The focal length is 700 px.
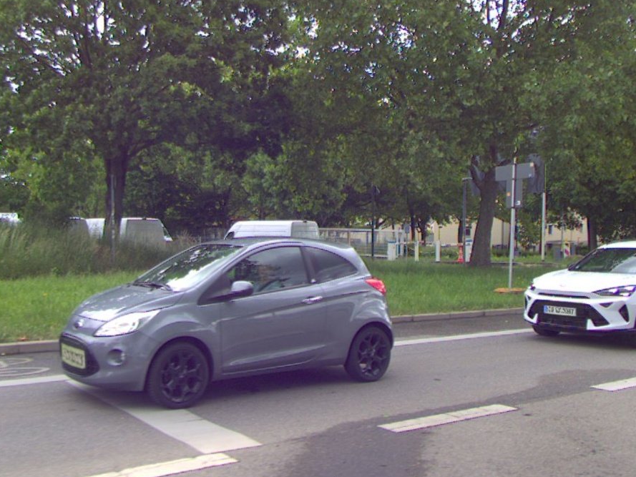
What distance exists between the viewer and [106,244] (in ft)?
69.4

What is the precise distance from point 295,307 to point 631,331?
598cm

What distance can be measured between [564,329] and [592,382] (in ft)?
13.8

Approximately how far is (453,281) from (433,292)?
2.35 m

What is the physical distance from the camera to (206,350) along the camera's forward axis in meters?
6.36

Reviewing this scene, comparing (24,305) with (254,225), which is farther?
(254,225)

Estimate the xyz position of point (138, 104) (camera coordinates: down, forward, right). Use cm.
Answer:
(-425, 2266, -593)

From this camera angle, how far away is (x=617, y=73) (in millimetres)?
19487

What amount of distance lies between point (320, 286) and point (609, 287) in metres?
5.17

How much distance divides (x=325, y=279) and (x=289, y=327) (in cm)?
69

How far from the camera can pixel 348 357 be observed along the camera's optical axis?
7468 mm

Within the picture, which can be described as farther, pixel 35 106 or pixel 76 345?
pixel 35 106

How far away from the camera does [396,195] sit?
201 ft

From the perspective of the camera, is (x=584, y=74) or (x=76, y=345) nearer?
(x=76, y=345)

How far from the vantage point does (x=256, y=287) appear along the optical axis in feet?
21.9

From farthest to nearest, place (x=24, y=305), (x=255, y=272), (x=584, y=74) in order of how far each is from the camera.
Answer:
(x=584, y=74) → (x=24, y=305) → (x=255, y=272)

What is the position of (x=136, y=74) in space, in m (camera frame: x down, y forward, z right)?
(-4.30, 18.81, -4.98)

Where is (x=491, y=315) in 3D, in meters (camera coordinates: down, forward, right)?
(1.32, 13.09, 3.06)

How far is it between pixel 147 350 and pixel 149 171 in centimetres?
5277

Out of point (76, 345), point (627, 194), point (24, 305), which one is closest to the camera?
point (76, 345)

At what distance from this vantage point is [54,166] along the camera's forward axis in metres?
51.0

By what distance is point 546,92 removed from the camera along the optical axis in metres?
20.9

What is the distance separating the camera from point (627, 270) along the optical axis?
1074 centimetres
